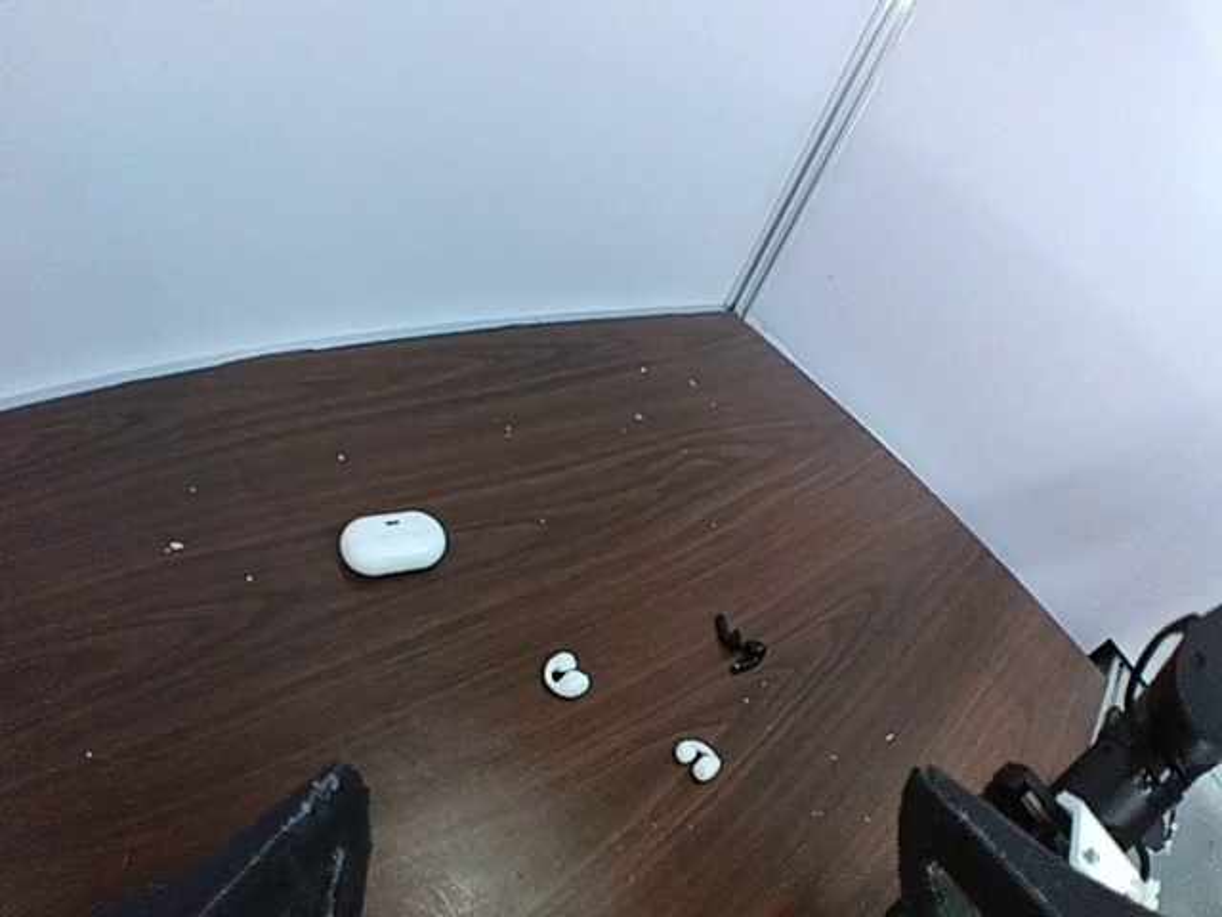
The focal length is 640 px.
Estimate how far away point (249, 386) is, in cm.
44.4
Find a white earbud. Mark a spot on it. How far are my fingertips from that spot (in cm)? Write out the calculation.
Where the fingertips would meet: at (635, 811), depth ≈ 9.3 cm
White earbud: at (566, 679), depth ≈ 36.3 cm
Ahead = object depth − fingertip depth = 36.3 − 9.3 = 27.0 cm
Right of the fingertips ≈ -3.7 cm
Down from the fingertips ≈ 6.5 cm
Straight-line distance = √(ahead² + right² + down²) = √(27.0² + (-3.7)² + 6.5²) = 28.0 cm
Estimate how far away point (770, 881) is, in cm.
31.6
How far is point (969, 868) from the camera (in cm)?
6.7
